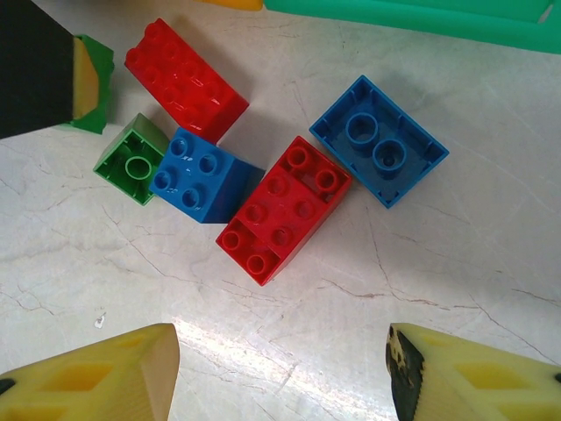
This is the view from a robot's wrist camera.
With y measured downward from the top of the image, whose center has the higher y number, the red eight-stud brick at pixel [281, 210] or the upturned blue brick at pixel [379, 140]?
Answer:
the red eight-stud brick
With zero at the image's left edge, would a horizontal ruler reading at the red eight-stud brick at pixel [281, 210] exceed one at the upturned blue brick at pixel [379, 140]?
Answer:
no
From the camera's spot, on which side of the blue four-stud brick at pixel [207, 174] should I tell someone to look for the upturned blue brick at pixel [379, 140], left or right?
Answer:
right
